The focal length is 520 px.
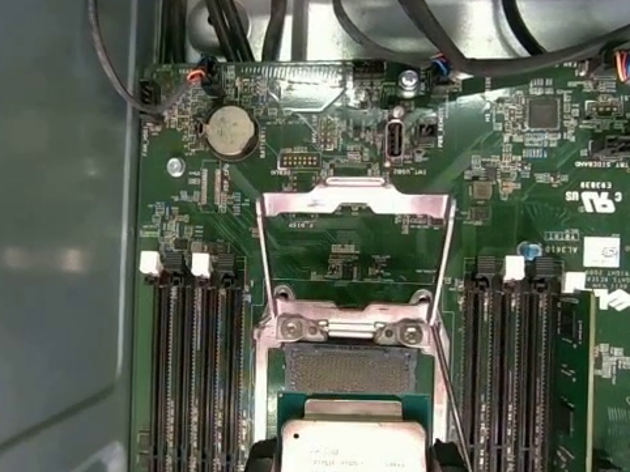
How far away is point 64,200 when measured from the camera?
0.544 feet

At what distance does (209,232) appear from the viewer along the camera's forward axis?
0.213 metres

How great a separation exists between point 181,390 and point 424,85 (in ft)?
0.515

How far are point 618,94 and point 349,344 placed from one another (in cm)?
14.1

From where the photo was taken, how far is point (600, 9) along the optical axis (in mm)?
218

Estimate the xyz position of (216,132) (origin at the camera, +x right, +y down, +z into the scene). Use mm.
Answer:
(-40, -41, 209)

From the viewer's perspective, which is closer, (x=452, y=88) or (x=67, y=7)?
(x=67, y=7)

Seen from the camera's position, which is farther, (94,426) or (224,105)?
(224,105)

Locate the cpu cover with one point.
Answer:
(354, 202)

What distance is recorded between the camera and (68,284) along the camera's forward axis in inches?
6.61

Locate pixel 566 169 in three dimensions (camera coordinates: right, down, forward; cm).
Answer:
(9.7, -2.6, 20.3)

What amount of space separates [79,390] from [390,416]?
0.349 feet

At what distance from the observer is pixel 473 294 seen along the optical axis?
20.0 centimetres

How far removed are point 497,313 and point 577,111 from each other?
0.084m

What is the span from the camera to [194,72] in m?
0.194

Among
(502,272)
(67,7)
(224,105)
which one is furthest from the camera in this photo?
(224,105)

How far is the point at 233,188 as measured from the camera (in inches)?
8.37

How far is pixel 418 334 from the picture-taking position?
196 mm
